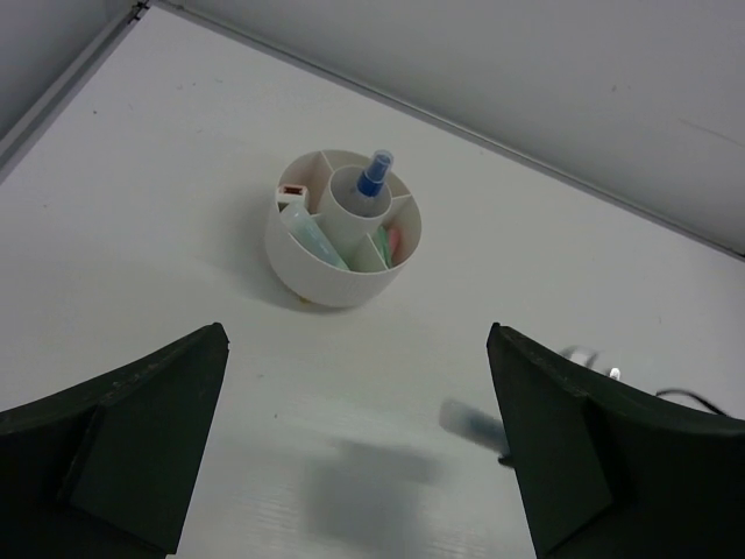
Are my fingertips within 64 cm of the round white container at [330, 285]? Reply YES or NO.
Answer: YES.
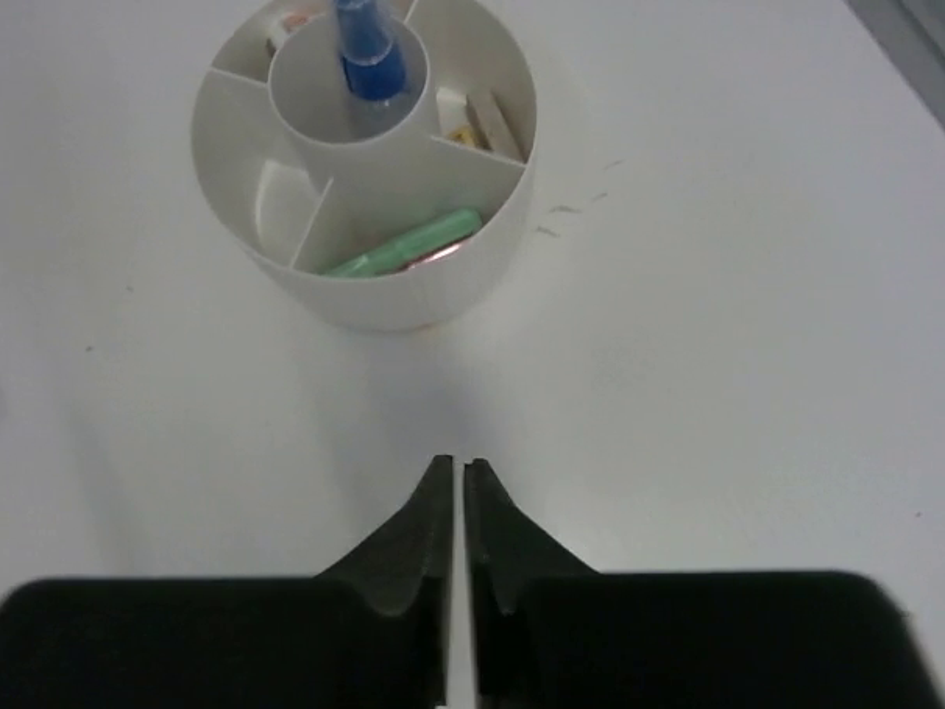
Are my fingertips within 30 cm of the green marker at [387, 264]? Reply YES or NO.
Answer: YES.
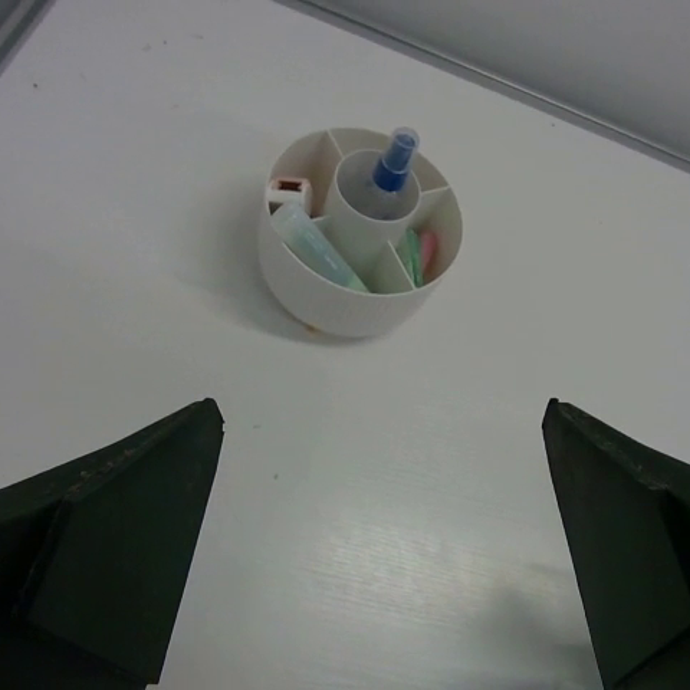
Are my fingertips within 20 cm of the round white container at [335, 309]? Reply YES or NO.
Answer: NO.
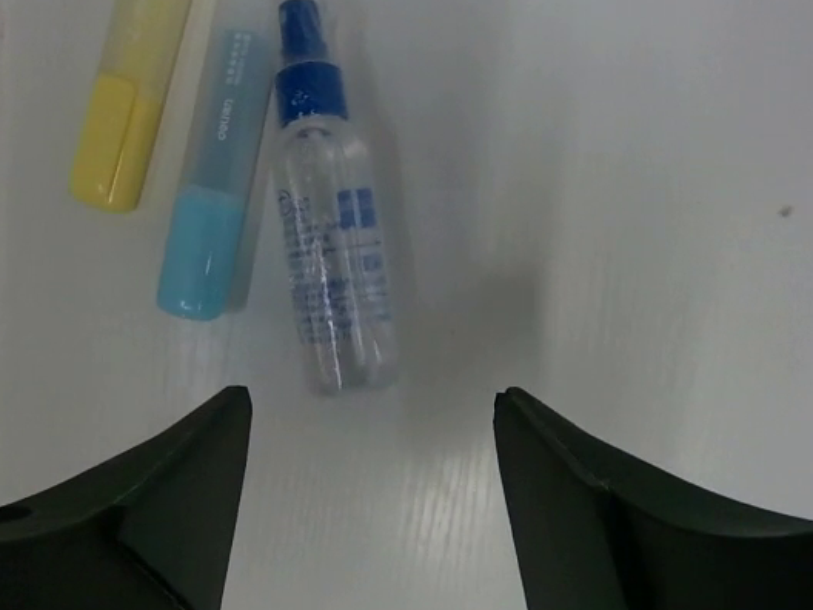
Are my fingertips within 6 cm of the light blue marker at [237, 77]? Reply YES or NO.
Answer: NO.
